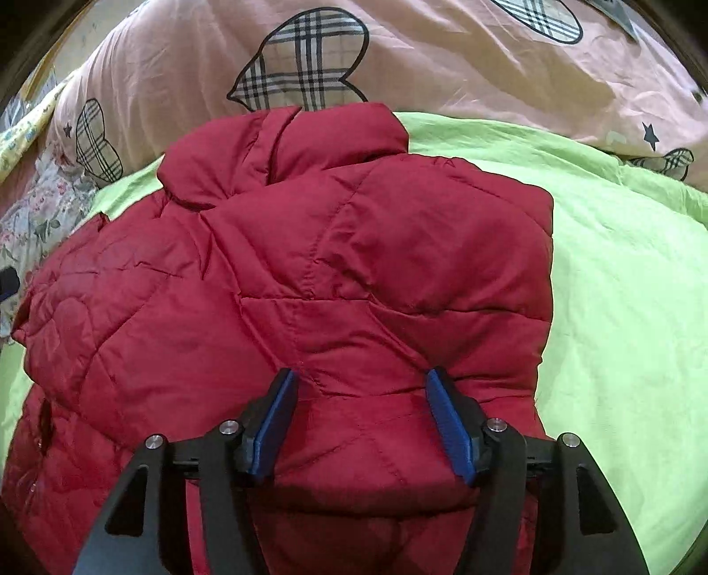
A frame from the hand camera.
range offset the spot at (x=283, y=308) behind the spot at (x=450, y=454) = 48 mm
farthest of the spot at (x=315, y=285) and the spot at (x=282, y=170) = The spot at (x=282, y=170)
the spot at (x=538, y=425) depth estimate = 88 mm
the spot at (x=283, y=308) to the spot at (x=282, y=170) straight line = 141 mm
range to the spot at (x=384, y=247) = 116 mm
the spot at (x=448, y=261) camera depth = 105 mm
